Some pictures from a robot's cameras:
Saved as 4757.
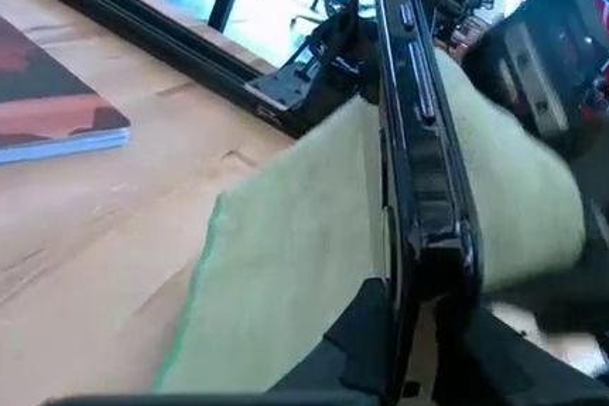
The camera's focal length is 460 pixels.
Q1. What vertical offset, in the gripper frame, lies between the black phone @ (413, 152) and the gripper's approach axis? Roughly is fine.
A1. up: 40 millimeters

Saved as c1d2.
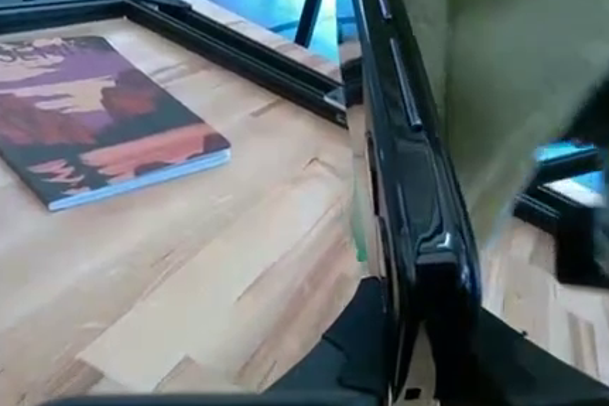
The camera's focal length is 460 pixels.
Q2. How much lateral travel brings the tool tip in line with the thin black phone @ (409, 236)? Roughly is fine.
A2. left: 4 millimeters

